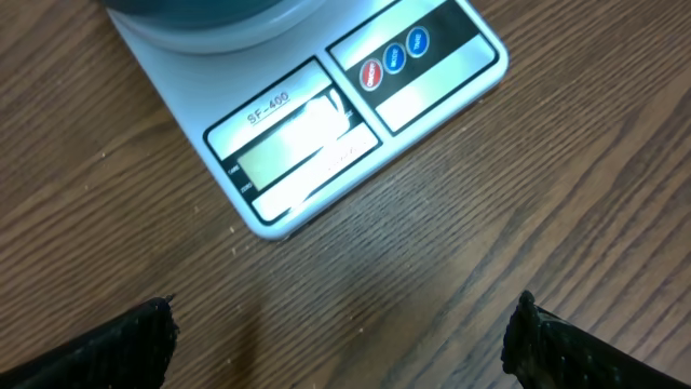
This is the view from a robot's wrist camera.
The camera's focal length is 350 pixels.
Point (393, 323) lies at roughly 16.1 centimeters from the camera.
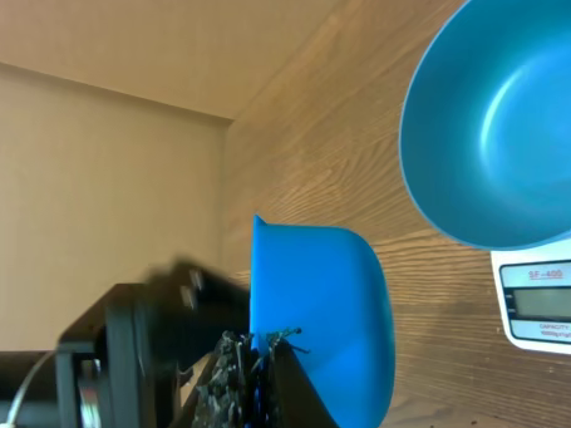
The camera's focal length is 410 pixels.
Point (463, 198) lies at roughly 30.5 centimeters from the camera.
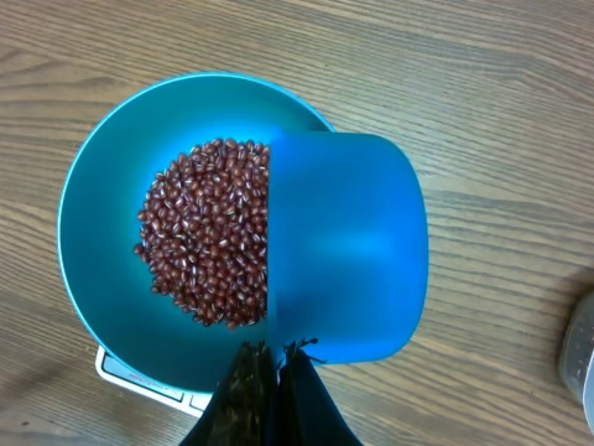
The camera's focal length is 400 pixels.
Point (532, 385) lies at roughly 29.8 centimeters from the camera.
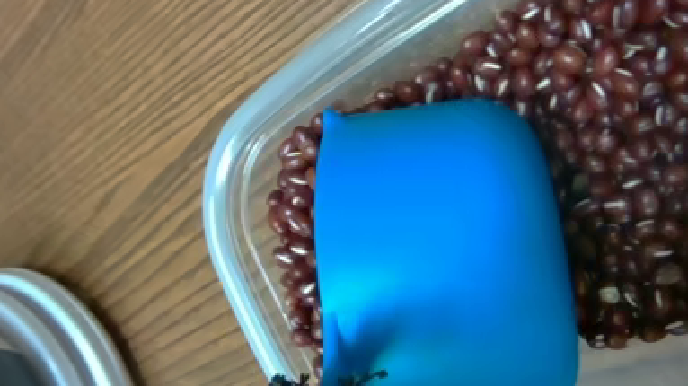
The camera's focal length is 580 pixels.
Point (90, 164) lies at roughly 28.9 centimeters from the camera.
